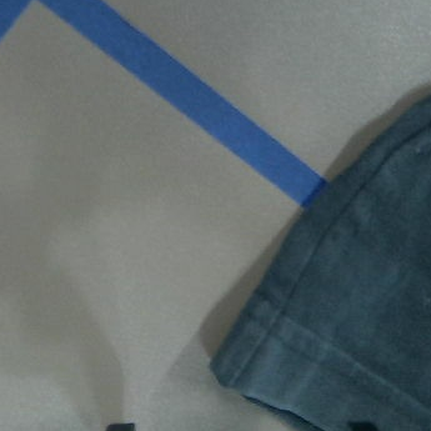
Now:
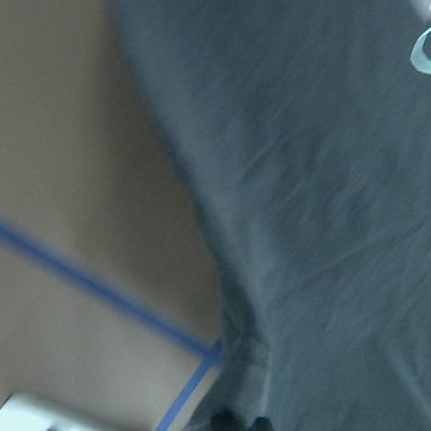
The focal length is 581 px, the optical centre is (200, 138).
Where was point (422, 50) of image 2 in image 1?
out of view
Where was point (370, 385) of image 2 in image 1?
out of view
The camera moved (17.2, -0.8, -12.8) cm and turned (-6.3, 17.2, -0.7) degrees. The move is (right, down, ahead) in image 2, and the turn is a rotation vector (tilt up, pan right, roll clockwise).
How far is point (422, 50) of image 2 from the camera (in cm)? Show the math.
Match in image 1: out of view, so can't triangulate
Estimated depth ≈ 44.9 cm
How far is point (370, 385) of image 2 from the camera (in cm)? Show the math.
Match in image 1: out of view, so can't triangulate
Estimated depth ≈ 47.9 cm
